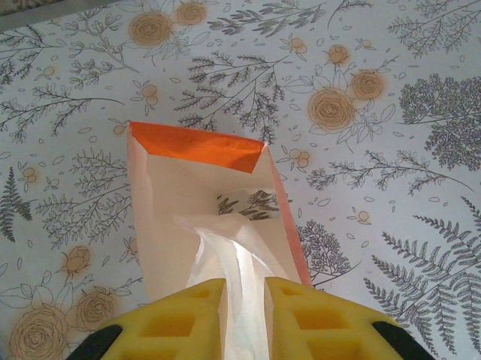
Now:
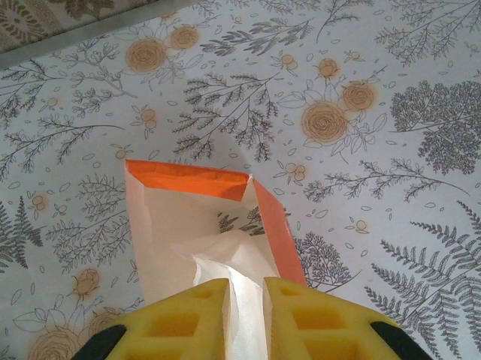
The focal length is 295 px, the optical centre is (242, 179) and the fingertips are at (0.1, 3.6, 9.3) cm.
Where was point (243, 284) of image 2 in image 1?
[247, 262]
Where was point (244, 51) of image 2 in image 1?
[253, 31]
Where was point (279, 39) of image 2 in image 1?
[289, 21]
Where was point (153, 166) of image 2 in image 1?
[159, 130]
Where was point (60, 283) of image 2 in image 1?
[49, 259]
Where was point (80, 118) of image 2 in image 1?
[78, 90]
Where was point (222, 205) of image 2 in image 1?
[224, 186]
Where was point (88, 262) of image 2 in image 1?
[79, 239]
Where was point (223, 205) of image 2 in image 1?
[225, 186]
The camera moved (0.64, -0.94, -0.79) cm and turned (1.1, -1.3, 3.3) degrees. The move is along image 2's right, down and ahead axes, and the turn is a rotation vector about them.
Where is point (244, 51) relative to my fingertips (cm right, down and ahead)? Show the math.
Same point in image 1: (253, 31)
Lens distortion: small
Corrected for the turn = (253, 31) rotated by (-1.1, 1.3, -3.3) degrees = (251, 37)
Shift in y = 37 - 51 = -14 px
Pixels from centre = 37 - 179 = -142 px
Depth = (focal length · move down - pixels from centre · move ahead) / shift = (295 · (-0.94) - (-142) · (-0.79)) / (-14) = (-277.3 - 112.18) / (-14) = -389.48 / (-14) = 27.8 cm
Right of the camera = (x - centre x) · depth / focal length = (244 - 242) · 27.8 / 295 = 0.2 cm
Down from the camera = (y - centre y) · depth / focal length = (51 - 179) · 27.8 / 295 = -12.1 cm
From the fingertips = (right, down, depth) - fingertips = (0.2, -12.1, 27.8) - (0.1, 3.6, 9.3) = (0.1, -15.7, 18.5) cm
If I closed now, would that point be between the fingertips? no
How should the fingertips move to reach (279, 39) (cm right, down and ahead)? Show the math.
Same point in image 1: (289, 21)
Lens distortion: small
Corrected for the turn = (289, 21) rotated by (-1.1, 1.3, -3.3) degrees = (286, 25)
Shift in y = 25 - 39 = -14 px
Pixels from centre = 25 - 179 = -154 px
Depth = (focal length · move down - pixels from centre · move ahead) / shift = (295 · (-0.94) - (-154) · (-0.79)) / (-14) = (-277.3 - 121.66) / (-14) = -398.96 / (-14) = 28.5 cm
Right of the camera ≈ 3.6 cm
Down from the camera ≈ -13.7 cm
From the fingertips = (right, down, depth) - fingertips = (3.6, -13.7, 28.5) - (0.1, 3.6, 9.3) = (3.5, -17.3, 19.2) cm
If I closed now, would that point be between the fingertips? no
